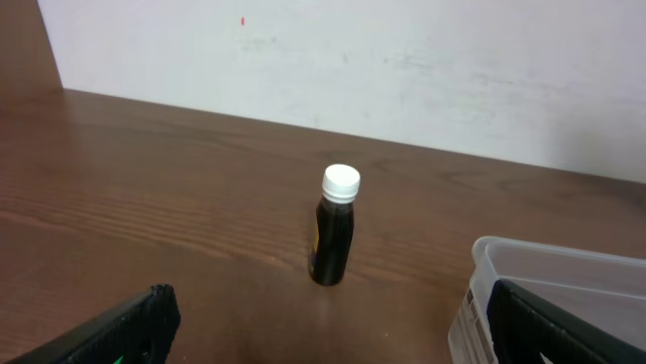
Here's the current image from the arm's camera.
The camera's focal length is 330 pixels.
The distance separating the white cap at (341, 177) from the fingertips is 6.8in.
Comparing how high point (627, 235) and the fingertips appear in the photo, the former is higher.
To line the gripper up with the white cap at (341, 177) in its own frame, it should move 0.5in to the right and 1.6in down.
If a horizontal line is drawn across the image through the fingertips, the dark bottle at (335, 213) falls above it.
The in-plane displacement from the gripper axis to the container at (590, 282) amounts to 8.0in to the right and 4.1in down.
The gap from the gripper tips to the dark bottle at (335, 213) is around 6.9in.
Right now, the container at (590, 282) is 10.1in from the gripper tips.
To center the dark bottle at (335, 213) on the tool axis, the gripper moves 0.3in to the right and 2.7in down.
